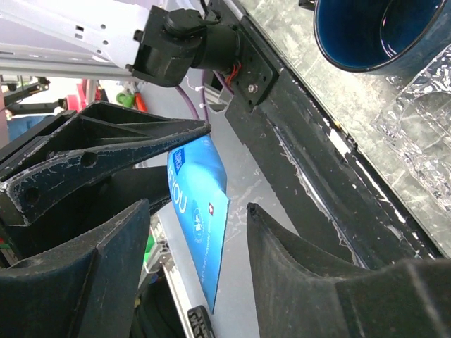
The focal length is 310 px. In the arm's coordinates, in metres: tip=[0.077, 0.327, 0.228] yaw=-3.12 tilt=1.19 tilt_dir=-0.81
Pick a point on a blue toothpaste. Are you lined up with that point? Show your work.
Blue toothpaste: pixel (197, 179)
Where the gripper would land if it went straight down: (421, 175)
Offset right in the picture ≈ 0.023 m, after correcting for the viewing angle (in raw pixels, the point is left of the landing spot)
Offset up in the picture ≈ 0.016 m
Picture right, in the arm's axes = (cos(yaw), sin(yaw)) = (cos(-3.12), sin(-3.12)) = (-1.000, -0.022)
Picture up, in the arm's axes = (-sin(yaw), cos(yaw)) = (0.022, -1.000)
Move = offset right · picture right + offset up · picture up = 0.023 · (-1.000, -0.022) + 0.016 · (0.022, -1.000) = (-0.023, -0.017) m
New position = tip + move = (0.077, 0.327) + (-0.023, -0.017) = (0.054, 0.310) m
Distance to move = √((-0.023)² + (-0.017)²) = 0.029 m
Lined up (within 0.02 m)? 0.029 ≥ 0.02, so no
